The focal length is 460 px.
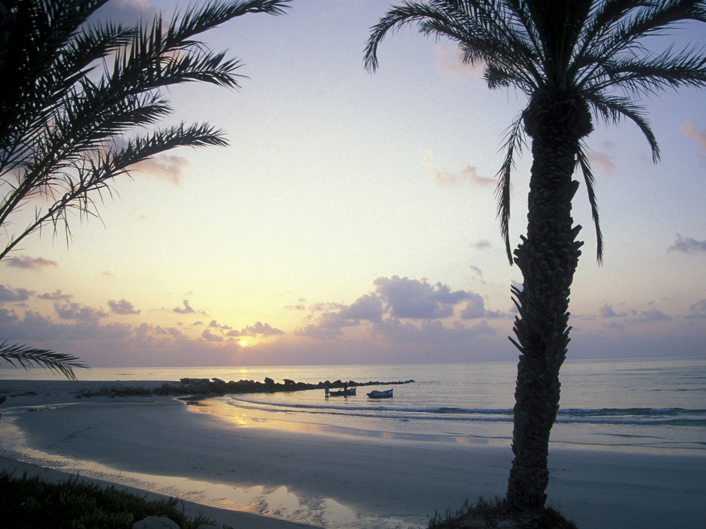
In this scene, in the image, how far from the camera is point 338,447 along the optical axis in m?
15.5

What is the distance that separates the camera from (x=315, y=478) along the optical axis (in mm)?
11312

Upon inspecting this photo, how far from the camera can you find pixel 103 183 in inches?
259

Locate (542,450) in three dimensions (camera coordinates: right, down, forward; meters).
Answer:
(2.49, 2.44, 5.73)

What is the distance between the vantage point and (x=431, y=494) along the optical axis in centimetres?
976

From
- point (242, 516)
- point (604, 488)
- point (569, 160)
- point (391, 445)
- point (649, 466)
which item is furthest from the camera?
point (391, 445)

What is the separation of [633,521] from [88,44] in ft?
37.2

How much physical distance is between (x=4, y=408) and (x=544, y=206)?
32.2m

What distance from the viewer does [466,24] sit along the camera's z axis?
7270 millimetres

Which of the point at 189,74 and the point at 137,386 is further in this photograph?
the point at 137,386

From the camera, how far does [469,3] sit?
697 cm

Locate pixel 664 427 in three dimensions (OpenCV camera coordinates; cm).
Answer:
(1368, 715, 1880)

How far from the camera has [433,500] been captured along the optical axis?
9.33m

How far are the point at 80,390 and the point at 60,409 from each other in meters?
15.6

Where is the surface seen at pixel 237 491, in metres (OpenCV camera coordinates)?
(-2.47, 4.96, 10.14)

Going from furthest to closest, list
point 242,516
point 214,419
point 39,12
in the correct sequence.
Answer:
1. point 214,419
2. point 242,516
3. point 39,12

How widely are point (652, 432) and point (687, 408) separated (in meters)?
8.50

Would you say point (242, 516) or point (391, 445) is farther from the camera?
point (391, 445)

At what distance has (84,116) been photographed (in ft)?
19.9

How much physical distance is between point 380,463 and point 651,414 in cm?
1783

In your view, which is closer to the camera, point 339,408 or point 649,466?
point 649,466

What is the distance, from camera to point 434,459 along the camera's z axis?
13.4 meters

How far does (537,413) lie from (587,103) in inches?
194
